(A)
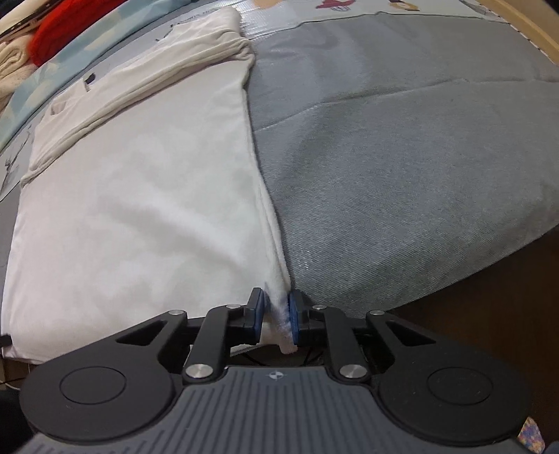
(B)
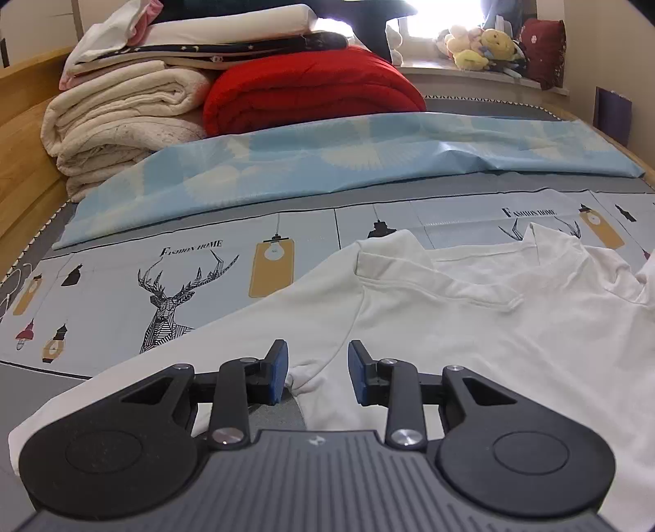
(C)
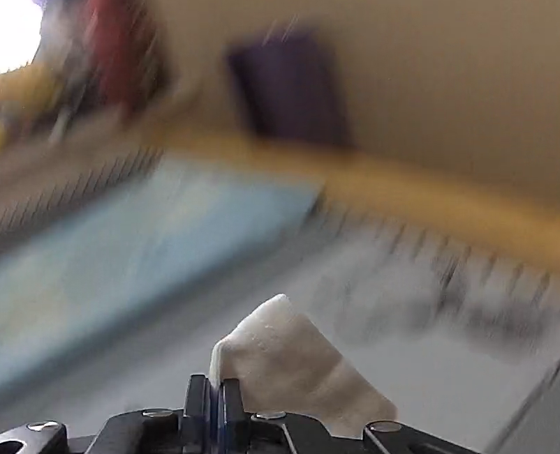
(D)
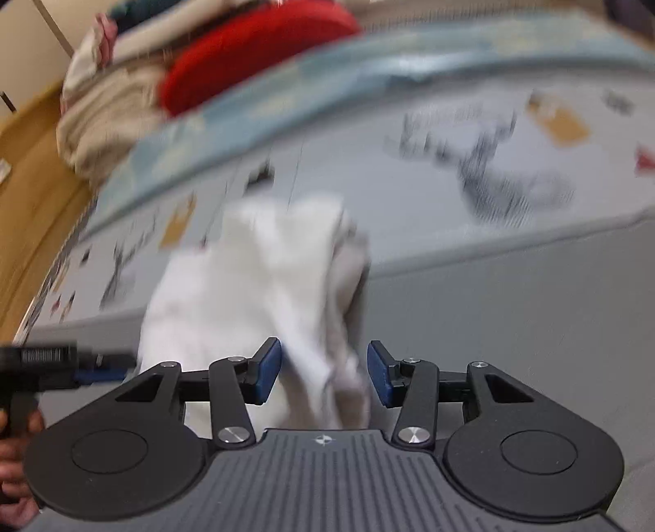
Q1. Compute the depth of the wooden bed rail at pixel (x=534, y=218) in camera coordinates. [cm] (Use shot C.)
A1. 50.5cm

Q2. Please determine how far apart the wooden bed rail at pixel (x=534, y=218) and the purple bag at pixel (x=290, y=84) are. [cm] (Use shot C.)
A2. 75.1cm

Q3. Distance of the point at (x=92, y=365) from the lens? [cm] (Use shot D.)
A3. 17.7cm

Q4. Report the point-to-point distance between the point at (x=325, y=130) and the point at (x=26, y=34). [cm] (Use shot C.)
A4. 116.5cm

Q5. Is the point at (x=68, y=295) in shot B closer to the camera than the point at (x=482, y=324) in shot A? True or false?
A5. false

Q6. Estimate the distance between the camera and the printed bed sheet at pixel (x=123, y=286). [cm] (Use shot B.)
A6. 45.3cm

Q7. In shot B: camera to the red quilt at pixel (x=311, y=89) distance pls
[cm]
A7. 64.1cm

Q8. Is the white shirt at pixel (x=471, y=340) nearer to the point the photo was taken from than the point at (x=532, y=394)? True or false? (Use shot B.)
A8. false

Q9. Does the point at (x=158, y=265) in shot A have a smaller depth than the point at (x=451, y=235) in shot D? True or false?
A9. true

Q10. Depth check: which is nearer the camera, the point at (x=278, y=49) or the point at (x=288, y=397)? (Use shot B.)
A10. the point at (x=288, y=397)

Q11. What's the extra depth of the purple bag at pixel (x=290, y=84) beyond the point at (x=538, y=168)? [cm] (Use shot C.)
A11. 25.9cm

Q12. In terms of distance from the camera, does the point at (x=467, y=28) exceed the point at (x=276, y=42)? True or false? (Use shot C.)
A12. false

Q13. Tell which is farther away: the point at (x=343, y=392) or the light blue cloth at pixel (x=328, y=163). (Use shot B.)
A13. the light blue cloth at pixel (x=328, y=163)

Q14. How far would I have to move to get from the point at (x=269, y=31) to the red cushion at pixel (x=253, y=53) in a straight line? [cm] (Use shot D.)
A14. 7.3cm

